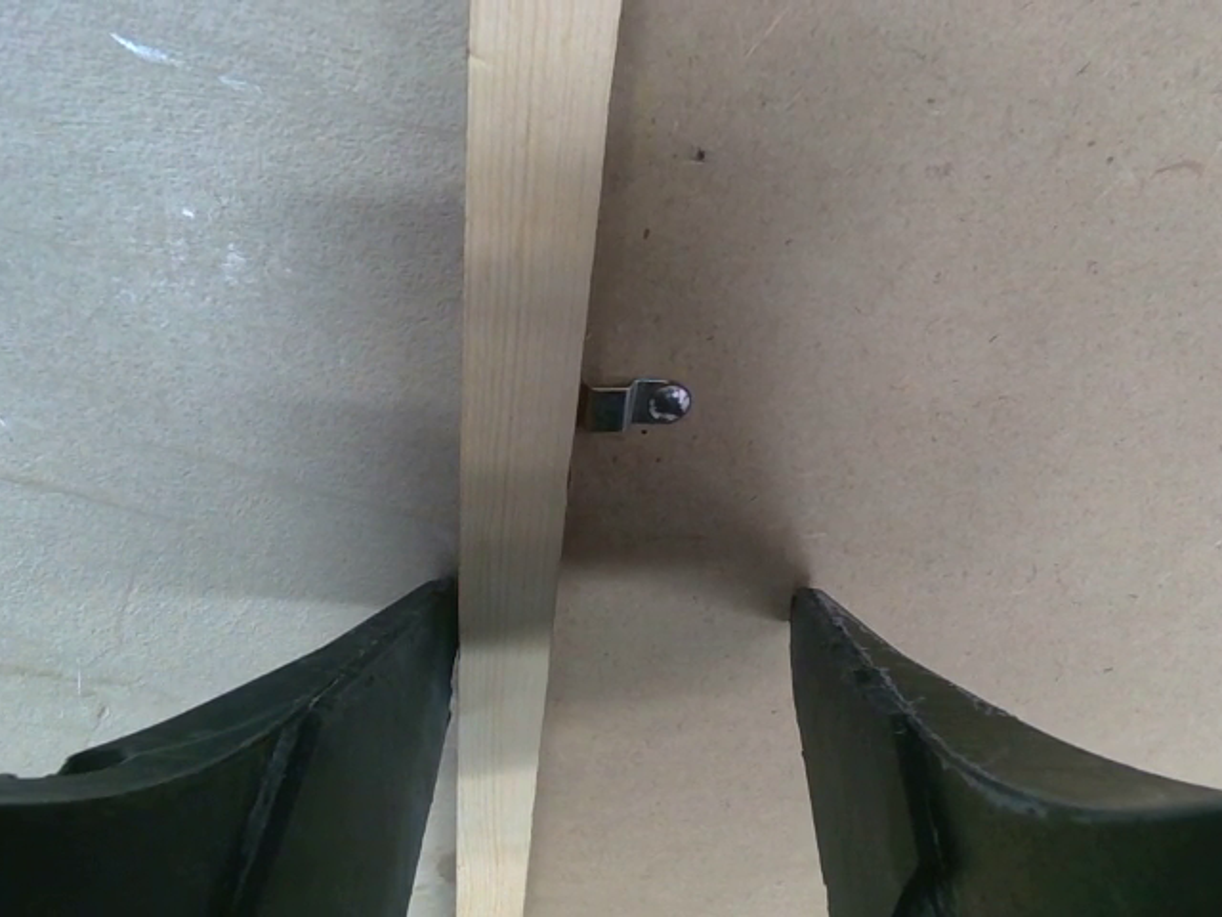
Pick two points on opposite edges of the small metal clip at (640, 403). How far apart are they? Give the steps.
Real size ≈ 1.8 cm
Edges: (579, 410), (689, 398)
Size in pixels = √((689 − 579)² + (410 − 398)²) = 111 px
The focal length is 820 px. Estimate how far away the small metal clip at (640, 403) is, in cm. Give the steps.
Depth = focal length × real size / size in pixels = 820 × 1.8 / 111 = 13.3 cm
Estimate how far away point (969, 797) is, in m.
0.065
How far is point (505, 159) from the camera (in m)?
0.102
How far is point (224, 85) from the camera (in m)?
0.096
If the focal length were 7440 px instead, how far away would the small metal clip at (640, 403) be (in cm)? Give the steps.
Depth = focal length × real size / size in pixels = 7440 × 1.8 / 111 = 120.6 cm
